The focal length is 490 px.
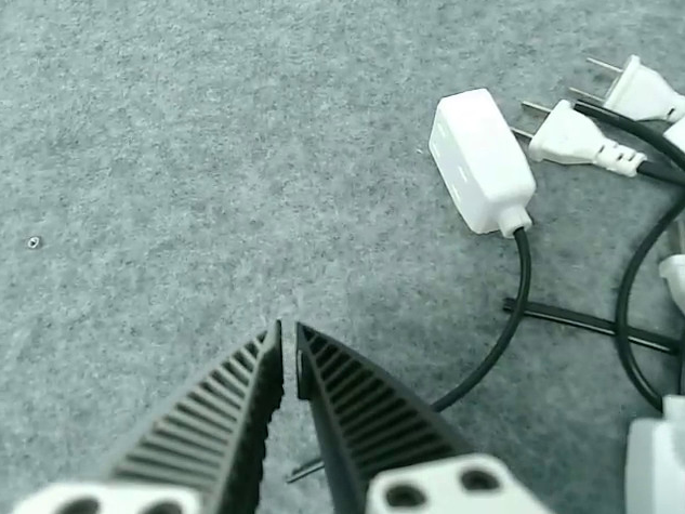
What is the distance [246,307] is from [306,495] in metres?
0.06

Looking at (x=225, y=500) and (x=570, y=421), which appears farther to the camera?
(x=570, y=421)

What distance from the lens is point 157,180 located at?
7.37 inches

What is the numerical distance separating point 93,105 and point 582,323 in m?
0.20

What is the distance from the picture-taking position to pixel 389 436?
0.08m

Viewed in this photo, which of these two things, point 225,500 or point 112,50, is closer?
point 225,500

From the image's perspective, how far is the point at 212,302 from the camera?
0.17 metres

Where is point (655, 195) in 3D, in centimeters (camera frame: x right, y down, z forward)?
(11.1, -2.2, 17.8)

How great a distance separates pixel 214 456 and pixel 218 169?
12.9cm

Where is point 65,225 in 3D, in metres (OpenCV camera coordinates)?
(-0.104, -0.012, 0.183)

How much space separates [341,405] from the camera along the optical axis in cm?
9.3

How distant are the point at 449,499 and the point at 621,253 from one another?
0.14 metres

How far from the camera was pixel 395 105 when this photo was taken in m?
0.19

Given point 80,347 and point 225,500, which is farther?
point 80,347

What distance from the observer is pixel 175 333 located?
0.17m

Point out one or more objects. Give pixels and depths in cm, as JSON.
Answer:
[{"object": "outlet block", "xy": [482, 160], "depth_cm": 15.8}]

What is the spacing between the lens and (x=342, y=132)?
0.19m

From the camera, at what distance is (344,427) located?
8.7 centimetres
